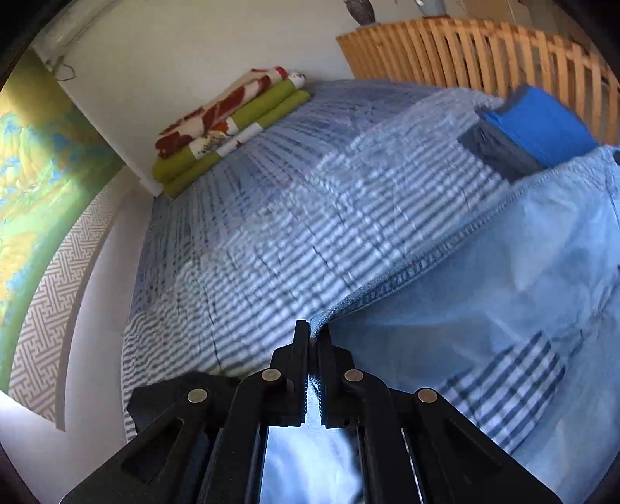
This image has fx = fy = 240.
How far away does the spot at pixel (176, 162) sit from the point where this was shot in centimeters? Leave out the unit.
96.4
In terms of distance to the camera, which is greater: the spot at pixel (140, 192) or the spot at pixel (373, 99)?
spot at pixel (140, 192)
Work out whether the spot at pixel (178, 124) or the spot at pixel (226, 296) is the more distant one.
spot at pixel (178, 124)
